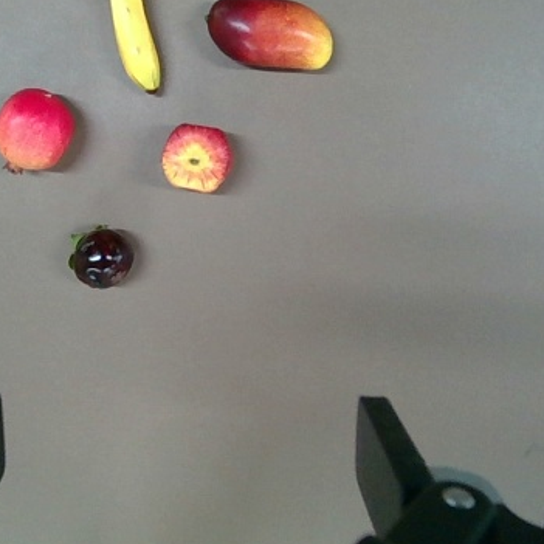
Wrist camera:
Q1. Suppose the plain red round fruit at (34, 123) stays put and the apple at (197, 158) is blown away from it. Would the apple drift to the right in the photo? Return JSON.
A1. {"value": "yes"}

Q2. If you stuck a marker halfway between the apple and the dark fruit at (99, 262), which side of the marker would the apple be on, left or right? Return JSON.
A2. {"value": "right"}

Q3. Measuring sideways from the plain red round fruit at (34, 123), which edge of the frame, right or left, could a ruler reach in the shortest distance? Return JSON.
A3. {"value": "left"}

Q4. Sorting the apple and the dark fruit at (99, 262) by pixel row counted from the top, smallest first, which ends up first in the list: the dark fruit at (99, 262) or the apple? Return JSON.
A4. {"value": "the apple"}

